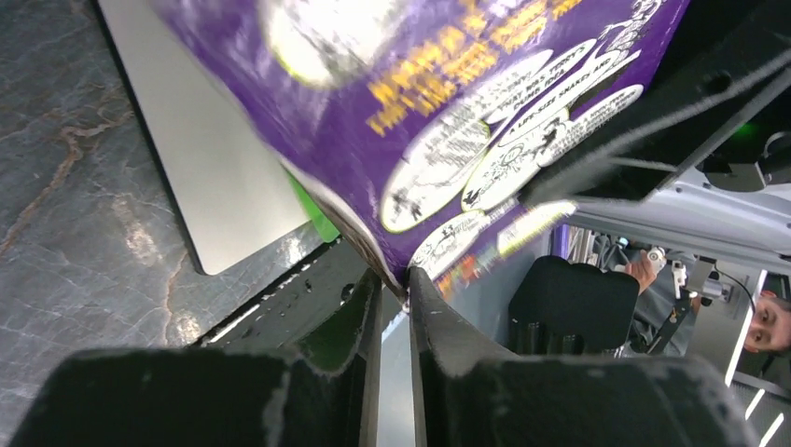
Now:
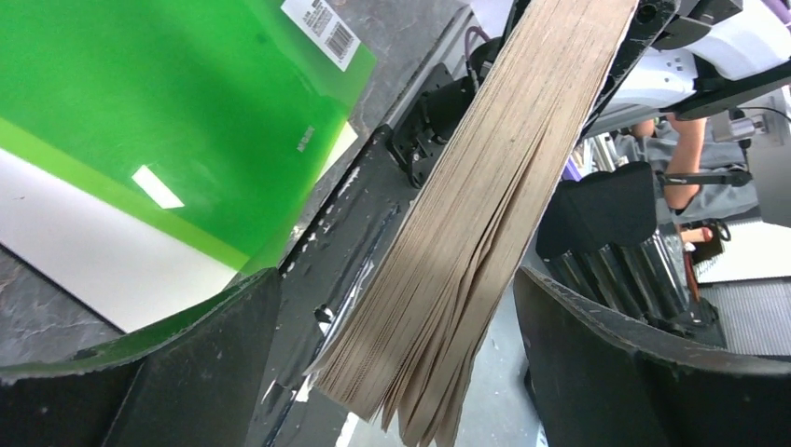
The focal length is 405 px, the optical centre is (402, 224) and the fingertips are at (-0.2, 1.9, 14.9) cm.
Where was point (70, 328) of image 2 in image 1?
[143, 205]
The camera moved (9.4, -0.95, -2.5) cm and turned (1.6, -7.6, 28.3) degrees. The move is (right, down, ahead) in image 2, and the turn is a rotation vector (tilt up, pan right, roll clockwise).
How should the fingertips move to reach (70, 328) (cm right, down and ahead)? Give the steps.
In image 1: (143, 205)
Lens distortion: small
Without the rotation = (143, 205) rotated by (-1.6, 7.6, -28.3) degrees = (233, 321)
Parallax in x = 233 - 70 = 163 px
Pixels from centre = 233 - 402 = -169 px
Depth = (focal length * move right - pixels from centre * move ahead) / parallax = (405 * 9.4 - (-169) * (-2.5)) / 163 = (3807 - 422.5) / 163 = 3384.5 / 163 = 20.8 cm
Right of the camera: about -17.3 cm
Down from the camera: about 5.4 cm
From the fingertips = (right, down, depth) - fingertips = (-17.3, 5.4, 20.8) - (-0.2, 1.9, 14.9) = (-17.1, 3.5, 5.9) cm
Would the fingertips close on that exact spot? no
